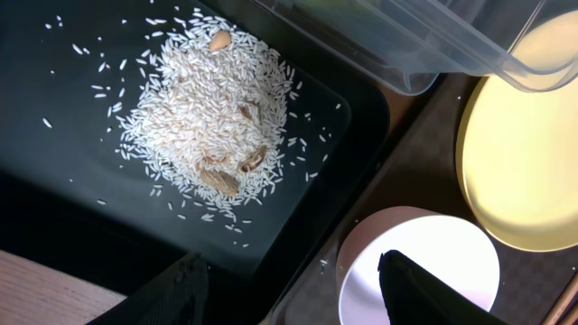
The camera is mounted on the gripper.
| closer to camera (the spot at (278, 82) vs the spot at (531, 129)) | the spot at (278, 82) |
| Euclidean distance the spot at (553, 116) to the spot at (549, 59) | 4.6 centimetres |
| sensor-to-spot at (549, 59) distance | 21.6 centimetres |
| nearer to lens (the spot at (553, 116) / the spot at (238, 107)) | the spot at (238, 107) |
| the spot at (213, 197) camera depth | 21.0 centimetres |
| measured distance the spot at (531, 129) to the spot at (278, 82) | 20.6 centimetres |
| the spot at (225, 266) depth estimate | 22.6 centimetres |
